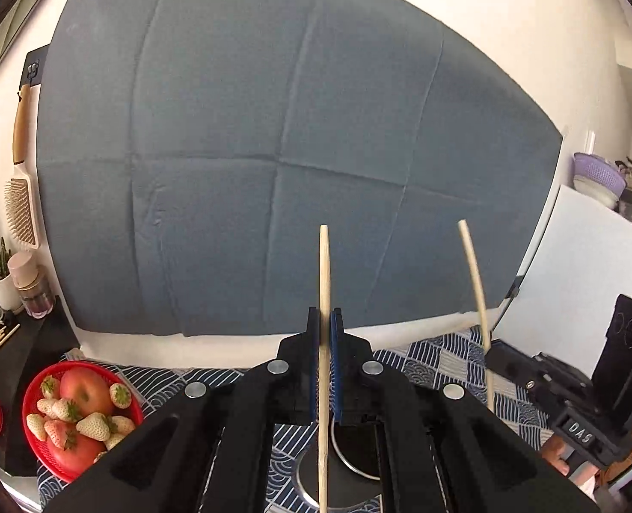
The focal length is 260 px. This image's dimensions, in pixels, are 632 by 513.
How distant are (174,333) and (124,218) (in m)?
0.223

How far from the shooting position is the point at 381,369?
7.7 cm

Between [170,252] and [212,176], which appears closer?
[212,176]

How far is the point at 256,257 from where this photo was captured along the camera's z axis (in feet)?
1.241

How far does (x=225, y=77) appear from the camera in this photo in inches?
9.70

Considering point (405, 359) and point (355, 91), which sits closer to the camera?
point (355, 91)

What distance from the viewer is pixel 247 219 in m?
0.345

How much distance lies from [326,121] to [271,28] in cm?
14.8

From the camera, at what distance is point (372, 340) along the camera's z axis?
523 mm

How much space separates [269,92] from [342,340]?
0.299m

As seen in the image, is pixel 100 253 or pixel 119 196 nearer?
pixel 119 196

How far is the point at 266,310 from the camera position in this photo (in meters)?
0.437

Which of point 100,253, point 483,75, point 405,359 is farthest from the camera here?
point 405,359

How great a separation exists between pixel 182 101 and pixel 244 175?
127 millimetres

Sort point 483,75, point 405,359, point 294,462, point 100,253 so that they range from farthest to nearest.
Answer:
point 405,359, point 483,75, point 100,253, point 294,462

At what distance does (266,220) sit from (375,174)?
172mm

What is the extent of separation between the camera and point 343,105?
0.306m

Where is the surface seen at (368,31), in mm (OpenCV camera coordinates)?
(69, -306, 255)

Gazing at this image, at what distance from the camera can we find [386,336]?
1.776 ft

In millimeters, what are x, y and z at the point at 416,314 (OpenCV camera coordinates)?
(239, 140, 583)

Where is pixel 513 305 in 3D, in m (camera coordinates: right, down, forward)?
(0.711, 0.182, 0.744)

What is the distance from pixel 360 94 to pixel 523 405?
68.3 centimetres

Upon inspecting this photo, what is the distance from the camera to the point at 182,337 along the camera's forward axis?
417 mm
